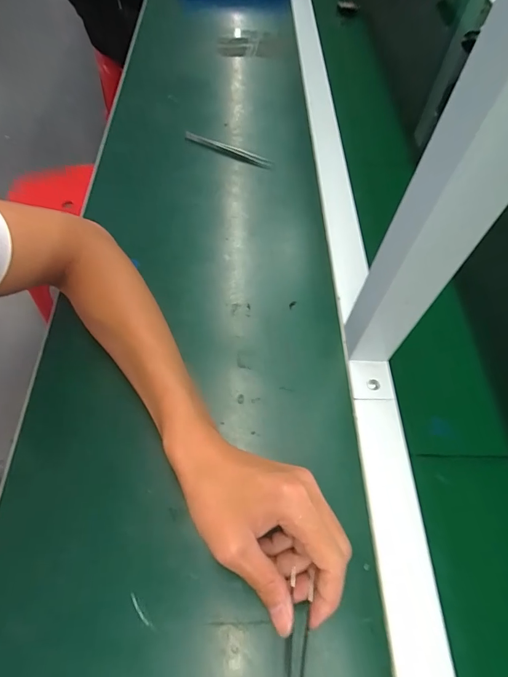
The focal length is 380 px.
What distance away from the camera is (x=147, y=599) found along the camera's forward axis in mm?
275

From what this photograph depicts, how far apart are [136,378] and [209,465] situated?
103 millimetres

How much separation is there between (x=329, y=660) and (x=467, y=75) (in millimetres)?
380

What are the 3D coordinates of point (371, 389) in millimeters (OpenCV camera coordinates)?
(112, 48, 362)

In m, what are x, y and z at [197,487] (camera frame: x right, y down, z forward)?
(-0.039, 0.102, 0.262)

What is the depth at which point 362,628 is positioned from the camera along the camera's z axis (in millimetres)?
276

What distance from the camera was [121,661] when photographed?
0.849 ft

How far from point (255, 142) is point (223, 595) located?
52.2cm

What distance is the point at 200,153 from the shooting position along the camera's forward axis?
53.4 centimetres

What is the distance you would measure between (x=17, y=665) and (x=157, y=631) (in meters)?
0.092

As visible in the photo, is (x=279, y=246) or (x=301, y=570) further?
(x=279, y=246)

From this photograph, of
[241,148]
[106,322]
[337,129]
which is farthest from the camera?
[337,129]

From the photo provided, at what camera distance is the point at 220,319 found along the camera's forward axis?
39.4 centimetres

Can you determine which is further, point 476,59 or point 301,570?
point 301,570

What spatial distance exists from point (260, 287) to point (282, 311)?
0.038 meters

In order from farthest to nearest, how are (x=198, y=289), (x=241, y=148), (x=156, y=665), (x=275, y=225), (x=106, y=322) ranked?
(x=241, y=148) → (x=275, y=225) → (x=198, y=289) → (x=106, y=322) → (x=156, y=665)

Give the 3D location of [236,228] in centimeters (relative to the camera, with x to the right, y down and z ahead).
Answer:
(-2.1, -13.2, 45.9)

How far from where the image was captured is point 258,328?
0.394 meters

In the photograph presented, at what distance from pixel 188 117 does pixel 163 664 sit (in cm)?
62.0

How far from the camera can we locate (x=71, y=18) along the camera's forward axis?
4.535 feet

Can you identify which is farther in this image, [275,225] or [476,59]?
[275,225]

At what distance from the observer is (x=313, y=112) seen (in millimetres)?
608

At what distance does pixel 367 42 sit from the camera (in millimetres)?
650
